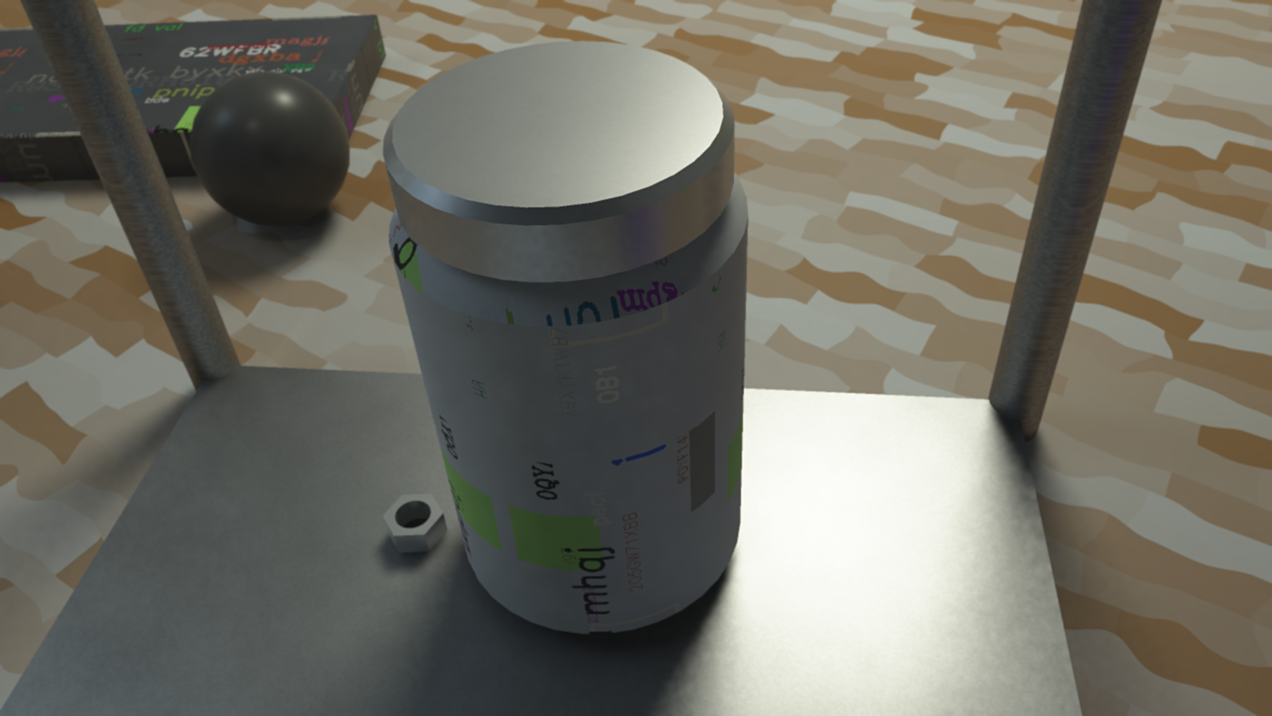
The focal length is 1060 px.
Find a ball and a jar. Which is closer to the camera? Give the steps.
Ball: pixel (270, 148), depth ≈ 34.7 cm
Jar: pixel (579, 323), depth ≈ 17.3 cm
Depths: 17.3 < 34.7
Answer: jar
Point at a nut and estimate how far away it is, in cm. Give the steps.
Pixel: (410, 512)
Endpoints: (406, 494), (425, 550)
Span in the image = √((425 − 406)² + (550 − 494)²) = 59 px
Actual span ≈ 1.5 cm
Depth = focal length × actual span / span in the image = 1060 × 1.5 / 59 = 26.9 cm
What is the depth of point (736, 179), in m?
0.20
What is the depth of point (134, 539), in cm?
26.6
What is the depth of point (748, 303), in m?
0.34
